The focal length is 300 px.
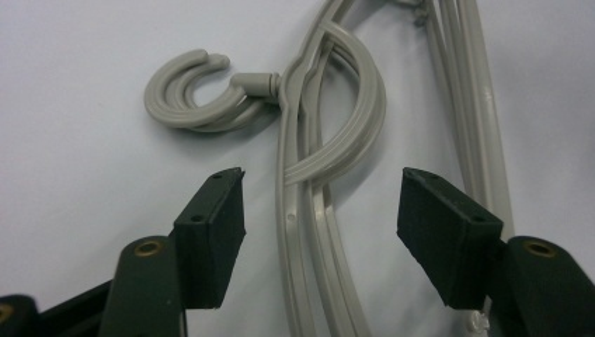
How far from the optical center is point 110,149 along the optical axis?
0.564 ft

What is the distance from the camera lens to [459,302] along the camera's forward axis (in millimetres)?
76

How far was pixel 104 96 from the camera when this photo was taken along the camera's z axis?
190 mm

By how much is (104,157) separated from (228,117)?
0.072m

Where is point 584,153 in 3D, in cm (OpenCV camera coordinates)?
(20.1, -1.0, 21.0)

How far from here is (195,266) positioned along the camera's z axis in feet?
0.234

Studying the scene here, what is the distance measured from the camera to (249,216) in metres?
0.161

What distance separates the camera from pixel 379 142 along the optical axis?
196 mm

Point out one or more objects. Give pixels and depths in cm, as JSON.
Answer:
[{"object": "hooks", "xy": [184, 98], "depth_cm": 19.4}]

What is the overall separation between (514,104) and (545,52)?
83 millimetres

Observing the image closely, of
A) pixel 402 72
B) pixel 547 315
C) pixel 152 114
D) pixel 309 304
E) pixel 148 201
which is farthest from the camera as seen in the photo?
pixel 402 72

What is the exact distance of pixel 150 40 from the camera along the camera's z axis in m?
0.221

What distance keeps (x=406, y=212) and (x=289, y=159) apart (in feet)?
0.236

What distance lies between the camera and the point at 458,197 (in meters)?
0.081

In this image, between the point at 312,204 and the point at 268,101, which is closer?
the point at 312,204

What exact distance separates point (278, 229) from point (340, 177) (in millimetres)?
58

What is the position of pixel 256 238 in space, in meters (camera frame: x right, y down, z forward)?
(-0.020, 0.036, 0.156)

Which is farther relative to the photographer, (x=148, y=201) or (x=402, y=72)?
(x=402, y=72)
